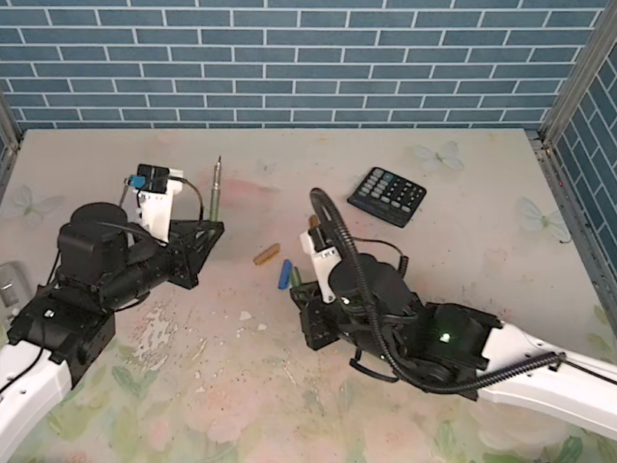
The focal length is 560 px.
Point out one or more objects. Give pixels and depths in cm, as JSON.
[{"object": "black calculator", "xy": [392, 198], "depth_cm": 109.9}]
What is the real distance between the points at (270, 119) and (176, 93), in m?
0.212
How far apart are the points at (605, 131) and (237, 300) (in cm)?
77.5
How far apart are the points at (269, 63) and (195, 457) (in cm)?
71.8
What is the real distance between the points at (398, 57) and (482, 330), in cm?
69.2
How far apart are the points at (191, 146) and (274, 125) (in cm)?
19.0
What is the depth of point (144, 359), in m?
0.916
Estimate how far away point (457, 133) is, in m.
1.248
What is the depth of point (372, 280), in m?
0.558
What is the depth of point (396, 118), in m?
1.239
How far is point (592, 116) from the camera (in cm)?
113.2
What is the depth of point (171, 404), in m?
0.869
